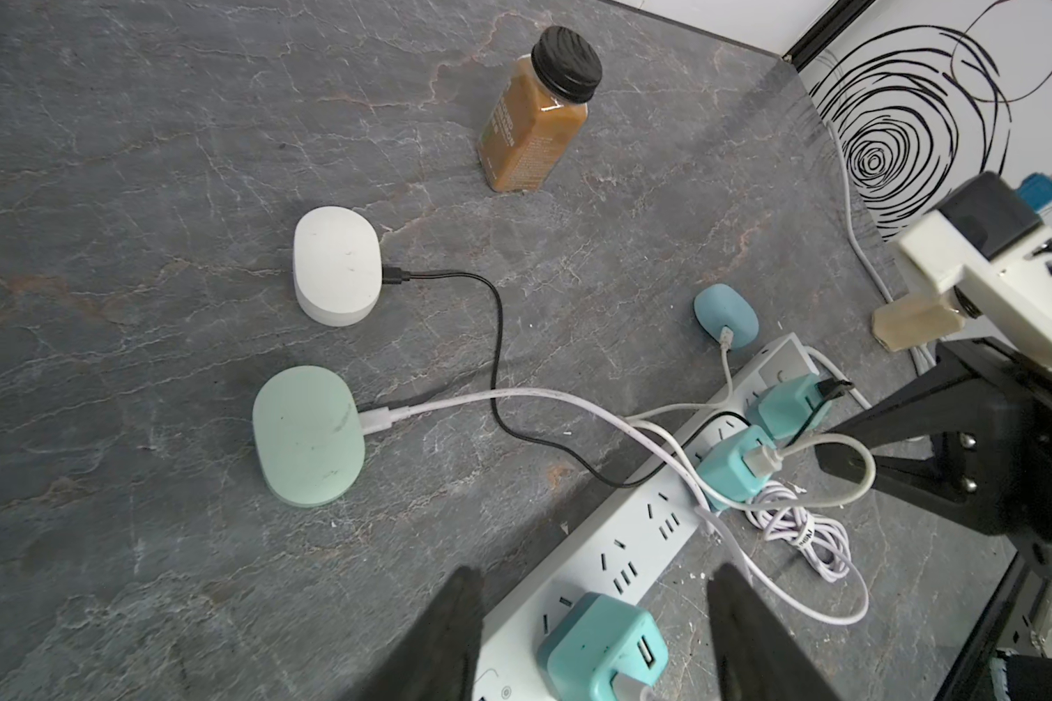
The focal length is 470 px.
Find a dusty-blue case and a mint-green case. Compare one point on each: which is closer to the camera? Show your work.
Dusty-blue case: at (726, 316), depth ≈ 40.3 cm
Mint-green case: at (307, 434), depth ≈ 20.8 cm
Comparison: 20.8 < 40.3
Closer to the camera: mint-green case
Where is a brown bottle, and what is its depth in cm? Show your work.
Position in the image: (534, 122)
Edge pixels: (502, 192), (577, 34)
Apparent span = √((577 − 502)² + (192 − 34)²) = 175 px
Physical span ≈ 11.0 cm
Distance = focal length × physical span ÷ apparent span = 470 × 11.0 ÷ 175 = 29.5 cm
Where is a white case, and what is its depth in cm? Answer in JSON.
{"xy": [336, 264], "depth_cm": 24.1}
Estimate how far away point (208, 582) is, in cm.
19.3
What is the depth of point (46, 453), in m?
0.18
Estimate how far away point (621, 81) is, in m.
0.49
